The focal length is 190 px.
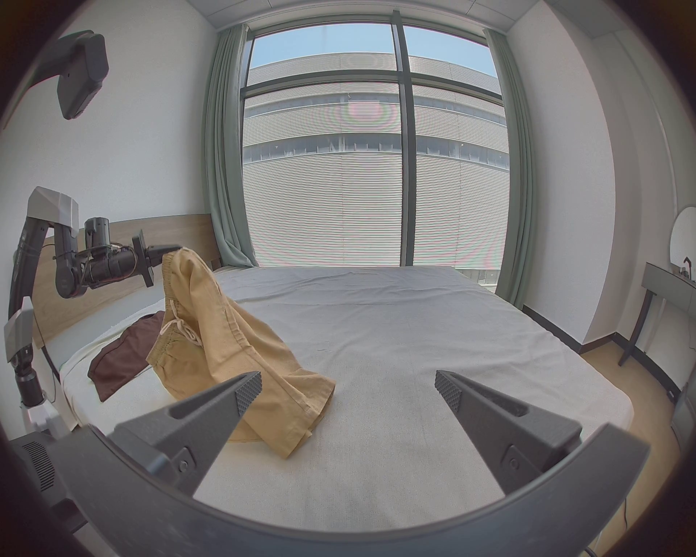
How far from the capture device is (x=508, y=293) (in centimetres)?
136.6

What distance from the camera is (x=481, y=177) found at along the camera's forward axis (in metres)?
1.26

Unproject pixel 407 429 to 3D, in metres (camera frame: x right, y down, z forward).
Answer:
(0.114, 0.284, 0.284)

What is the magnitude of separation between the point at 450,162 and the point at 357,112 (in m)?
0.86

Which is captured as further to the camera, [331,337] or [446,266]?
[446,266]

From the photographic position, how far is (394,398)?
0.36 metres

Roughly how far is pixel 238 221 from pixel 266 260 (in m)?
0.41

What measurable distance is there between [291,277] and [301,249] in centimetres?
41.5

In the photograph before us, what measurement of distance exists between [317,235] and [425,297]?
3.304ft

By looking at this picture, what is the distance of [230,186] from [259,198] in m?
0.26

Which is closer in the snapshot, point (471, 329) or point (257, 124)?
point (471, 329)

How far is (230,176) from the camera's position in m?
1.22

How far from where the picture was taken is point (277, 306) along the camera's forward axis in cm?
79.7

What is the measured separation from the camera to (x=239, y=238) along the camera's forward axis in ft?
4.59

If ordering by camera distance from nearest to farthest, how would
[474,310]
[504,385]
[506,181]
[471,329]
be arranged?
[504,385] → [471,329] → [474,310] → [506,181]

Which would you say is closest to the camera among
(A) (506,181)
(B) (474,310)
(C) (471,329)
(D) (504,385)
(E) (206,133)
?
(D) (504,385)

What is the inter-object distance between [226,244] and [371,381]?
4.873ft

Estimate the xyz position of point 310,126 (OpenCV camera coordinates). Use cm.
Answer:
(-30.3, -124.1, 126.2)

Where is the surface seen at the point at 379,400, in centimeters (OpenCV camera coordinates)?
(6.9, 26.1, 35.6)

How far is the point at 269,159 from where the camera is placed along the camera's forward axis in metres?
1.32

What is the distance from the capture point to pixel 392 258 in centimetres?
160.1

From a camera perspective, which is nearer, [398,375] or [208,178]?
[398,375]

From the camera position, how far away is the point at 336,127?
4.175 ft
